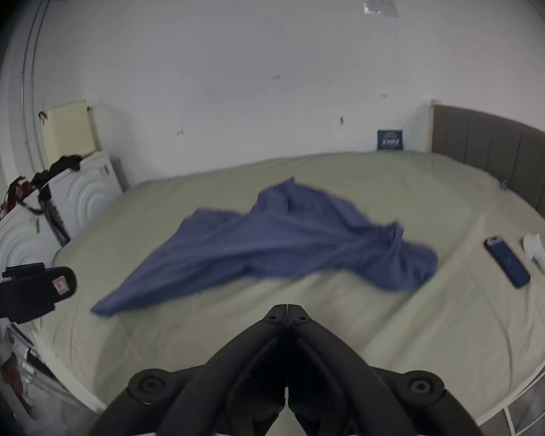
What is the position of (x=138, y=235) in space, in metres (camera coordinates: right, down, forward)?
(-0.435, 0.052, 0.538)

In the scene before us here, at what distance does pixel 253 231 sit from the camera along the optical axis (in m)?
0.41

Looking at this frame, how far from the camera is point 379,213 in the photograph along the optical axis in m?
0.43

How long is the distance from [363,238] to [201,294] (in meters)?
0.30

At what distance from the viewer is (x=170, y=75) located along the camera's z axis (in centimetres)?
88.7

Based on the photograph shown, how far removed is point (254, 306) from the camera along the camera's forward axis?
279 mm

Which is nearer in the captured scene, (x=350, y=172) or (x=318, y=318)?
(x=318, y=318)

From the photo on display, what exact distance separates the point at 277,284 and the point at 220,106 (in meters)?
1.06

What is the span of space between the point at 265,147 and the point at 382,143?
2.344 ft

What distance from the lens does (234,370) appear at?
0.05m

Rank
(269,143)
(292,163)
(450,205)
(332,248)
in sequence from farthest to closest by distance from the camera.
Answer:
(269,143), (292,163), (450,205), (332,248)

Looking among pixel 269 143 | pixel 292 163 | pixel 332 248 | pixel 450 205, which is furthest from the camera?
pixel 269 143

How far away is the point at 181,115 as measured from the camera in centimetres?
102.5

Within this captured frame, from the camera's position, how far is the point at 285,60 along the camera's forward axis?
2.732 ft

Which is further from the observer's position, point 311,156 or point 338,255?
point 311,156

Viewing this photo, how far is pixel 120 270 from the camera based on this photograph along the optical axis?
0.40 meters

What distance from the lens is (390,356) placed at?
169 mm

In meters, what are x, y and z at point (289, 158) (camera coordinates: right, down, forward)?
(0.089, -0.320, 1.012)

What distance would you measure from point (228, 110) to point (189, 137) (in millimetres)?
304

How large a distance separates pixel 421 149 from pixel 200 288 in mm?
1412

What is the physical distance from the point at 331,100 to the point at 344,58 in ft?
0.90

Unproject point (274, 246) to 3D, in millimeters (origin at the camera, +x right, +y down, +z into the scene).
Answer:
(3, 52, 349)
